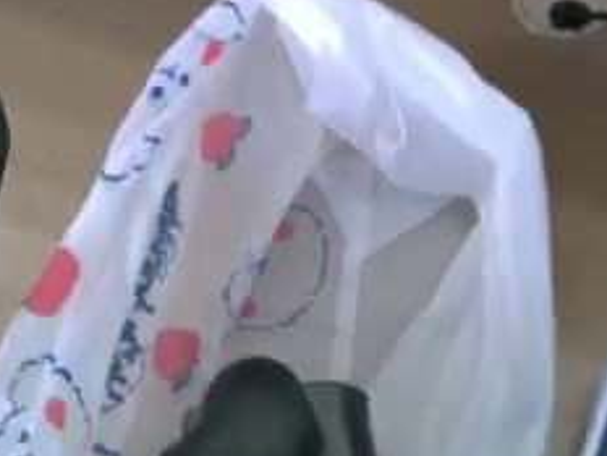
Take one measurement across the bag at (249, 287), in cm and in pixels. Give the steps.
Physical size ≈ 20.0 cm
Opposite edges: (31, 291), (547, 283)
Apparent size = √((547 - 31)² + (291 - 283)²) = 516 px
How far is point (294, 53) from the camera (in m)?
0.39
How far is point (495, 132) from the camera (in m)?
0.37
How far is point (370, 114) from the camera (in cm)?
40.6
